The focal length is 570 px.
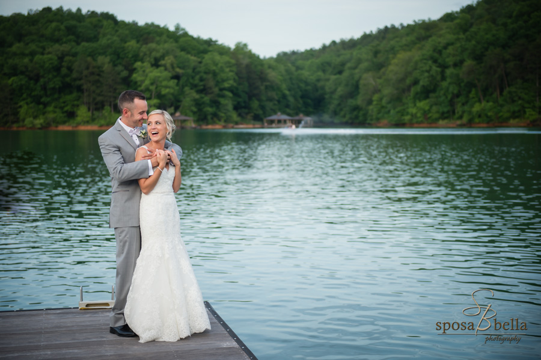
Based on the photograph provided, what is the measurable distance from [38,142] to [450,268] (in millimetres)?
57916

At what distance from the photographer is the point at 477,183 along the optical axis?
24.2 meters

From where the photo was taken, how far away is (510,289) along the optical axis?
9.48 meters

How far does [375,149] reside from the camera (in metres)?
47.9

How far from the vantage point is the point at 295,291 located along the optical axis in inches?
376

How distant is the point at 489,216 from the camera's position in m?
16.2

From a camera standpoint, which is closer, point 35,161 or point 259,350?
point 259,350

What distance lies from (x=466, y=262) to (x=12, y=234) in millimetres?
10612

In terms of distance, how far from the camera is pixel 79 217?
1631 cm

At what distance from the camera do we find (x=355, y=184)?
24.6m

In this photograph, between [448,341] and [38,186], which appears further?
[38,186]

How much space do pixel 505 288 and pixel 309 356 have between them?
4279 millimetres

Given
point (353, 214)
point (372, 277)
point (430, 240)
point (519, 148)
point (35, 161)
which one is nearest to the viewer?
point (372, 277)

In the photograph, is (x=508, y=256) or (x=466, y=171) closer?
(x=508, y=256)

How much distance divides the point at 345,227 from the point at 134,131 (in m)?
9.93

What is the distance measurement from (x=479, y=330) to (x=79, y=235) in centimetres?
969

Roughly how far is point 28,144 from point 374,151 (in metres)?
34.7

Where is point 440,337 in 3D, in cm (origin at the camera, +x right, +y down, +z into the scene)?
(226, 210, 757)

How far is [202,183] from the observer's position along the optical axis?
2536 centimetres

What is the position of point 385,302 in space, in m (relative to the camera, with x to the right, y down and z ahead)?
(1.80, 1.92, 8.95)

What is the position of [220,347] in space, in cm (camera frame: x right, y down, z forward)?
(-46, 154, 524)

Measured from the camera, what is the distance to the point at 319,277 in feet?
33.8

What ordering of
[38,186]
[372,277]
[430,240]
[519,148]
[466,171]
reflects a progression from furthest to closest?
[519,148] → [466,171] → [38,186] → [430,240] → [372,277]
